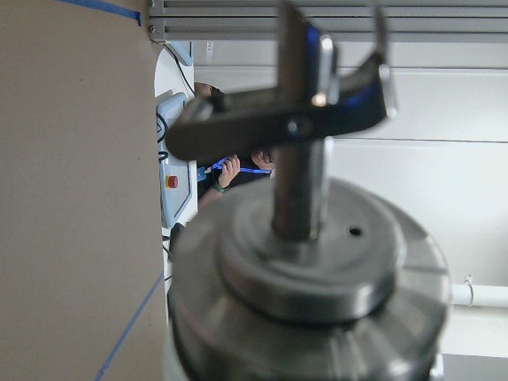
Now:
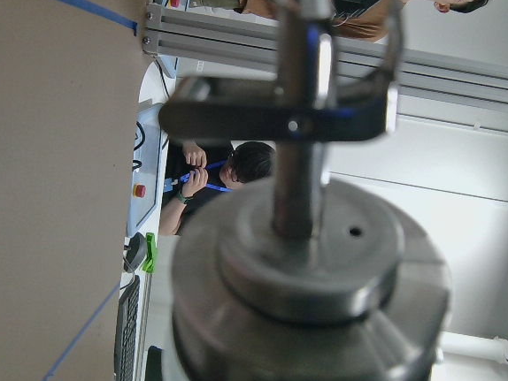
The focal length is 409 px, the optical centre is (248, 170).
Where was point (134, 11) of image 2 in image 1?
[135, 1]
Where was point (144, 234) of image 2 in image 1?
[184, 224]
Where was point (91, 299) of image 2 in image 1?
[136, 292]
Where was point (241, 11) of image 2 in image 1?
out of view
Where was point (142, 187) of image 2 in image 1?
[175, 178]
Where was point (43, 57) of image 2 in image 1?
[47, 59]
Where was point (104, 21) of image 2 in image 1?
[105, 15]
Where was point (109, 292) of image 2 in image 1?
[153, 284]
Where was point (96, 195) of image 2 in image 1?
[125, 191]
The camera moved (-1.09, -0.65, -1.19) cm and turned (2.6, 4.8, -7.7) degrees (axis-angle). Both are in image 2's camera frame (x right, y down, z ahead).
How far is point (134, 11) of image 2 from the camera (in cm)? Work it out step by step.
Same point in image 1: (135, 1)
Lens distortion: small
Corrected for the turn = (135, 1) rotated by (-2.6, -4.8, 7.7) degrees = (123, 3)
Shift in x = 123 - 134 = -11 px
Pixels from centre = 123 - 248 = -125 px
Depth = (focal length × move right - pixels from centre × move ahead) / shift = (409 × (-1.09) - (-125) × (-1.19)) / (-11) = (-445.81 - 148.75) / (-11) = -594.56 / (-11) = 54.1 cm
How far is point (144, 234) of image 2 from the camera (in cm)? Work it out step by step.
Same point in image 1: (184, 224)
Lens distortion: small
Corrected for the turn = (184, 224) rotated by (-2.6, -4.8, 7.7) degrees = (140, 232)
Shift in x = 140 - 144 = -4 px, too small to triangulate
Depth by eye ≈ 121.9 cm
